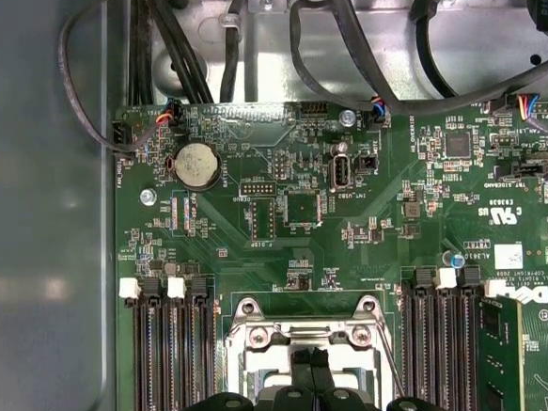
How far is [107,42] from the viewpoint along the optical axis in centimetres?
17.3

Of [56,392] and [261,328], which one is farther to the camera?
[261,328]

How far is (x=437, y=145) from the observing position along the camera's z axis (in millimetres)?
176

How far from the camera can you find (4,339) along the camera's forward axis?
10.5 centimetres

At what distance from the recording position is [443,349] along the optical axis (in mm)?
166

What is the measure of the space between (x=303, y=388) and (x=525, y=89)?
179 mm

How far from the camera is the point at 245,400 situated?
0.338ft

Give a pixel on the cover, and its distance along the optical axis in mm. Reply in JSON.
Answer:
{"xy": [256, 337], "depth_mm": 164}

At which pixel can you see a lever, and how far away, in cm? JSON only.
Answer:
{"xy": [388, 354], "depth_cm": 16.5}

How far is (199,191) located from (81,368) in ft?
0.291

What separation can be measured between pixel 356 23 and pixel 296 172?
73mm

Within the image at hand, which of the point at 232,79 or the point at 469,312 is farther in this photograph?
the point at 232,79

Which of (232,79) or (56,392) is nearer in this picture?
(56,392)

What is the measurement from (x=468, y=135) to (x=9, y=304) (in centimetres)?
19.3

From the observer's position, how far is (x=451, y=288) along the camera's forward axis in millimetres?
161

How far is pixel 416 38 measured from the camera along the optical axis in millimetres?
191

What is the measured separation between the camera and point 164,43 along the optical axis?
0.638 feet

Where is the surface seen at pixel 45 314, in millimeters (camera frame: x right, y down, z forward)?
(-78, 37, 125)

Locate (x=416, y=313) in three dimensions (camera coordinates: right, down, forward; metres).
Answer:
(0.065, 0.049, 0.168)
